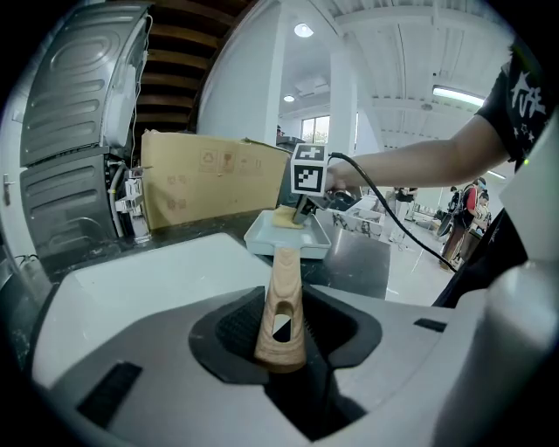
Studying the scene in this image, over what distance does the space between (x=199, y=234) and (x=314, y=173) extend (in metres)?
0.311

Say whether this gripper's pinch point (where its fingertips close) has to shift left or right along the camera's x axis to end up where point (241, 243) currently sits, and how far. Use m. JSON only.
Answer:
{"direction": "left", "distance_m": 0.101}

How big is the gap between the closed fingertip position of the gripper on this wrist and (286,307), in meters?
0.022

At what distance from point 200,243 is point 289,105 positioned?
207.44 inches

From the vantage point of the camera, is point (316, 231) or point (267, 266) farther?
point (316, 231)

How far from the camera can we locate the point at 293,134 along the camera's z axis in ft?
14.001

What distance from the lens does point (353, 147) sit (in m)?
1.188

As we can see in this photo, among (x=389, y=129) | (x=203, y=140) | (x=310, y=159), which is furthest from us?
(x=389, y=129)

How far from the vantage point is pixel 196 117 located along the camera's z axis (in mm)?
1479

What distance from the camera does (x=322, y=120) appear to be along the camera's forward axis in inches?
142.63

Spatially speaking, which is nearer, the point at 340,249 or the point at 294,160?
the point at 294,160

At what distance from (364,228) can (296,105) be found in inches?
191.37

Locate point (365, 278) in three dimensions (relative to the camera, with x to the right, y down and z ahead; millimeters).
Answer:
(145, 96, 194)

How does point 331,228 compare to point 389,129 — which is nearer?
point 331,228

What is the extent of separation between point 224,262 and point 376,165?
34.2cm

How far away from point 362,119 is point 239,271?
390.1cm

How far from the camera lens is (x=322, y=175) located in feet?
0.720

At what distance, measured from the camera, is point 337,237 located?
1.160 feet

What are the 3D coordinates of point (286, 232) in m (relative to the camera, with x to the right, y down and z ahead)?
(0.016, 0.028, 0.355)

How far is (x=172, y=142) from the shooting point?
0.264 metres

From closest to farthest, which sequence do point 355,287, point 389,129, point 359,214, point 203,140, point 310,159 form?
1. point 355,287
2. point 310,159
3. point 203,140
4. point 359,214
5. point 389,129

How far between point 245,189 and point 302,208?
0.914 feet

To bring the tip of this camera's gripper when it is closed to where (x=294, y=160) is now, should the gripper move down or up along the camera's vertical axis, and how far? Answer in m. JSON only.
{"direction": "up", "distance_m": 0.163}

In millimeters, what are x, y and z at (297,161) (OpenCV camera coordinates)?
(29, -106, 218)

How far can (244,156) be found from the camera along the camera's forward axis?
0.422m

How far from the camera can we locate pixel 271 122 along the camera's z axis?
70.6 centimetres

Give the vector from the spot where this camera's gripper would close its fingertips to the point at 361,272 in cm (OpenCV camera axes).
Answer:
(13.6, 3.8, 9.8)
